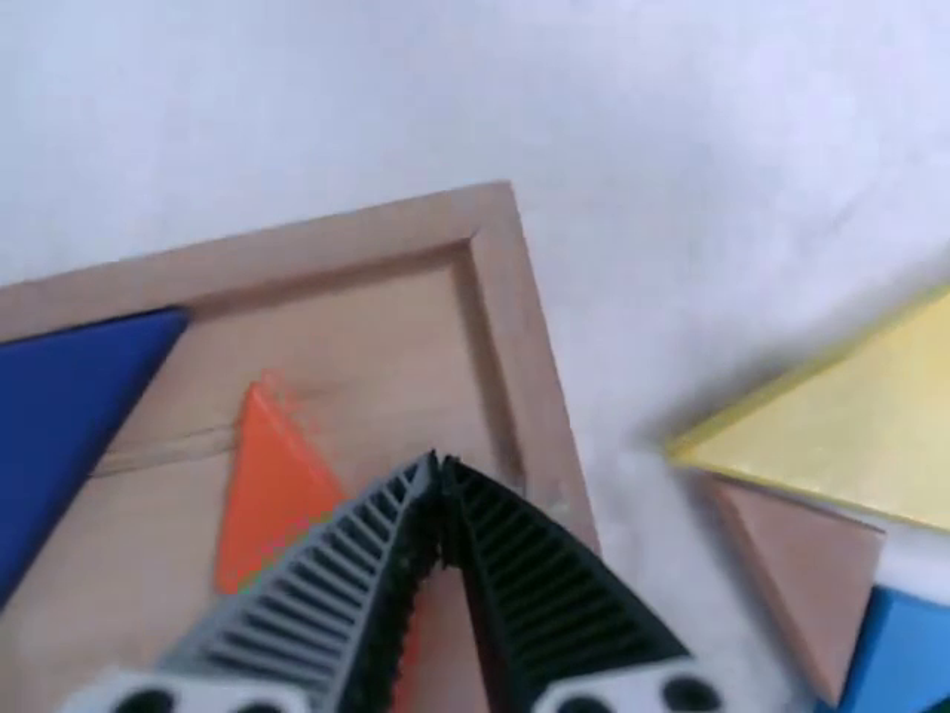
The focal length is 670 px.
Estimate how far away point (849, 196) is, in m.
0.126
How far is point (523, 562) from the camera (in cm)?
10.1
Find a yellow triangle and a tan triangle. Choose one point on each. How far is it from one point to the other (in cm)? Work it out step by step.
Yellow triangle: at (854, 424), depth ≈ 12.6 cm
Tan triangle: at (802, 571), depth ≈ 12.8 cm
Offset in the image plane ≈ 2.9 cm
Depth offset = 12.8 − 12.6 = 0.2 cm
Straight-line distance = √(offset in the image plane² + depth offset²) = √(2.9² + 0.2²) = 2.9 cm
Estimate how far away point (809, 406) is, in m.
0.125
